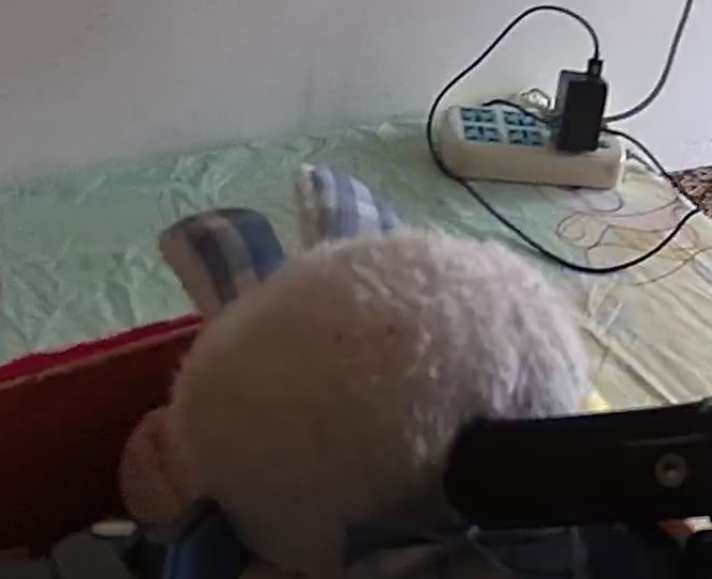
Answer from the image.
Input: What's the distance between point (400, 490) and point (707, 300), in centimetres?
Output: 52.6 cm.
Input: Point to the power strip, then give the depth in centimetres. Not visible? Then just say "absent".
Output: (534, 143), 70.4 cm
Input: How far would I have to move to get from point (515, 429) to the white plush bunny @ (384, 373) in a straight line, in centimetres? Not visible? Then just say "absent".
Output: 2.2 cm.
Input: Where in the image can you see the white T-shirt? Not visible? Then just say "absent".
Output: absent
